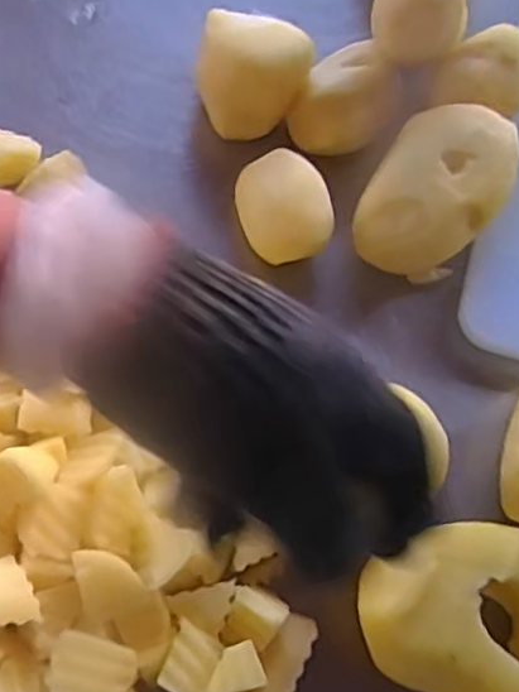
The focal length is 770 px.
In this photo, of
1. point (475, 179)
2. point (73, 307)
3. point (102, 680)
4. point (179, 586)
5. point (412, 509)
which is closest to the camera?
point (73, 307)

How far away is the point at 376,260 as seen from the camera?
41.3 centimetres

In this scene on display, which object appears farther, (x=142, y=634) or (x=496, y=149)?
(x=496, y=149)

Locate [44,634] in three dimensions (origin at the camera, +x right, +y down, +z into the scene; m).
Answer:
(-0.091, 0.122, 0.315)

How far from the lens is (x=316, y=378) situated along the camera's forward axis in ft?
0.66

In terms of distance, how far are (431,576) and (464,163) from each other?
207 millimetres

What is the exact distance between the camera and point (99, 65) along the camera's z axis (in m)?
0.46

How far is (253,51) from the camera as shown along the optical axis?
41.4cm

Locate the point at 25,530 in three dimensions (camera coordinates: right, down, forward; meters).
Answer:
(-0.097, 0.076, 0.308)

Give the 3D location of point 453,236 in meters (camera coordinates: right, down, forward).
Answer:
(0.098, -0.055, 0.399)

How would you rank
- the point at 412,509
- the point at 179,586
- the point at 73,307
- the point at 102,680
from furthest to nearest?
the point at 179,586 > the point at 102,680 > the point at 412,509 > the point at 73,307

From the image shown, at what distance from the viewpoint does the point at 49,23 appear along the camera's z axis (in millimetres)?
469

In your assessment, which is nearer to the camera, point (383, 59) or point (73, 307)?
point (73, 307)

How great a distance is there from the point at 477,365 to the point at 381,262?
0.08 m

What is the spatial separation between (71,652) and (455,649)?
15.9cm

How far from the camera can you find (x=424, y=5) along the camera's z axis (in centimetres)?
40.2

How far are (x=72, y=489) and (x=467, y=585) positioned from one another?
17.4 cm

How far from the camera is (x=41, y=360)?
0.625 feet

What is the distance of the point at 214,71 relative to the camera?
0.42 m

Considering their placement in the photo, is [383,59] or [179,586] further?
[383,59]

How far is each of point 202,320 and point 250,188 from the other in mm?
234

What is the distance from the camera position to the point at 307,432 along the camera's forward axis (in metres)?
0.20

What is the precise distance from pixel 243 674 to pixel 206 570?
4.7cm
